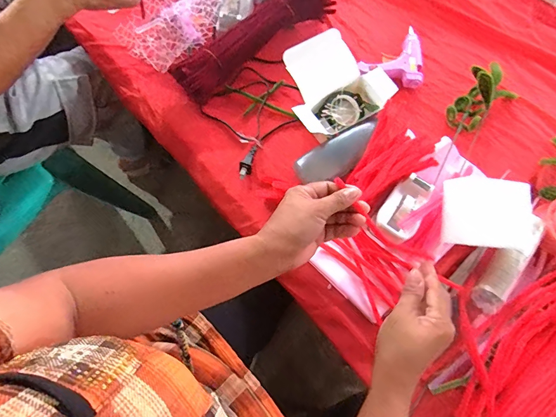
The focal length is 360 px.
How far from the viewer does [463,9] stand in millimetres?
652

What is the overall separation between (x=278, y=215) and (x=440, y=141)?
31.8cm

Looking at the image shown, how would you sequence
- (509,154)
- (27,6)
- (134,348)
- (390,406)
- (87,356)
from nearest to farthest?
(87,356) < (134,348) < (390,406) < (27,6) < (509,154)

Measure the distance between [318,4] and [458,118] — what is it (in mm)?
291

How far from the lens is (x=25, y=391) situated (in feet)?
0.591

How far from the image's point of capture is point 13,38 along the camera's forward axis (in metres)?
0.454

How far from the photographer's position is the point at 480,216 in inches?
18.32

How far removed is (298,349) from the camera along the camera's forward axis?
955mm

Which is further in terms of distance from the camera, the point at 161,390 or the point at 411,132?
the point at 411,132

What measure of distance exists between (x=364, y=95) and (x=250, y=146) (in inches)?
7.82

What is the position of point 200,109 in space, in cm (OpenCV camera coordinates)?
(-12.5, -15.8, 57.1)

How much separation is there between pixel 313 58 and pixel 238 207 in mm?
250

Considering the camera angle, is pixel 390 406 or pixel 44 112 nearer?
pixel 390 406

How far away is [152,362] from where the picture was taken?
0.240 meters

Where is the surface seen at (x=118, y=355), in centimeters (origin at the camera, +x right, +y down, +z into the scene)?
(-10.2, 9.4, 22.8)

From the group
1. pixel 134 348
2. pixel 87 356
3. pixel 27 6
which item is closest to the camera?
pixel 87 356

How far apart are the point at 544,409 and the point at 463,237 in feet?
0.693

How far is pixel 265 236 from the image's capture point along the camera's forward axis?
14.46 inches

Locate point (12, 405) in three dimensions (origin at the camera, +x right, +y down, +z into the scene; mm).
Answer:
(-127, 95, 171)

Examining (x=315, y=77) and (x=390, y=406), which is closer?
(x=390, y=406)

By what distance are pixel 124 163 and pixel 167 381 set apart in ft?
3.160

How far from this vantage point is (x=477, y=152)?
1.805ft

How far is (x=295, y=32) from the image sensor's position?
2.054 ft
